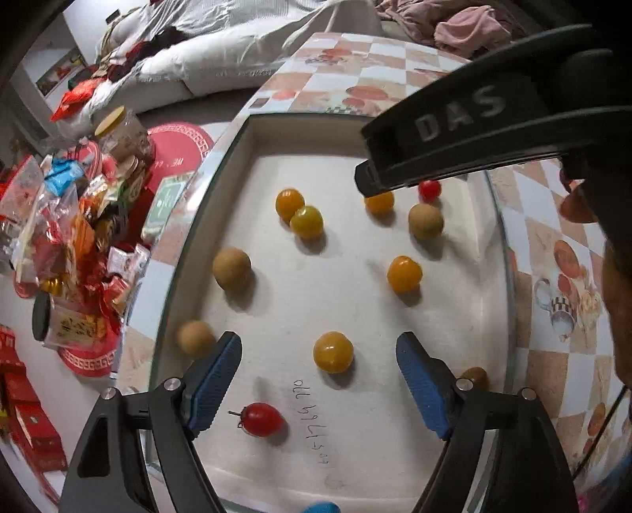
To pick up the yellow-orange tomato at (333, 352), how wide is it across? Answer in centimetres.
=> My estimate is 2.2 centimetres.
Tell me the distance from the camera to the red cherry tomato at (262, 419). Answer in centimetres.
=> 11.1 centimetres from the camera.
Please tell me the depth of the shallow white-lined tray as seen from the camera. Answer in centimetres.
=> 14.4 centimetres or so.
